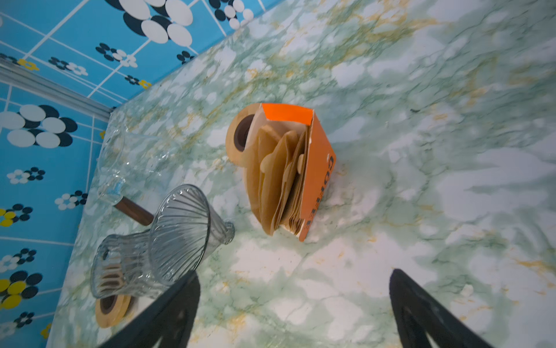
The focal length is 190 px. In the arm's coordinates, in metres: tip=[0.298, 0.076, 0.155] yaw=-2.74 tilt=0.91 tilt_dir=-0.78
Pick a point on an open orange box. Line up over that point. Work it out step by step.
Open orange box: pixel (283, 178)
Going straight down, the gripper lands at: (349, 260)
Offset right in the image ≈ -0.034 m
Offset up in the image ≈ 0.069 m
Image right, in the arm's axes = (cos(yaw), sin(yaw)) = (cos(-2.74), sin(-2.74)) = (-0.920, -0.391)
Image up, in the arm's axes = (-sin(yaw), cos(yaw)) = (0.391, -0.920)
Move = offset right · image right + offset up · image up = -0.034 · (-0.920, -0.391) + 0.069 · (0.391, -0.920) = (0.058, -0.050) m
New position = tip + move = (0.298, 0.076) + (0.058, -0.050) = (0.356, 0.026) m
Distance to move = √(0.058² + (-0.050)²) = 0.077 m
Lined up already (within 0.02 m)? 0.077 ≥ 0.02, so no
